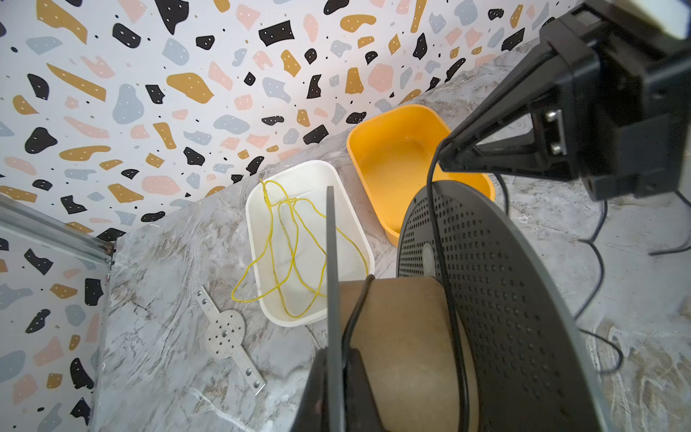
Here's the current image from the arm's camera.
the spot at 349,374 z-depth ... 7.9 centimeters
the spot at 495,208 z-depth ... 9.4 centimeters
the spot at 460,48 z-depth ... 52.4 centimeters
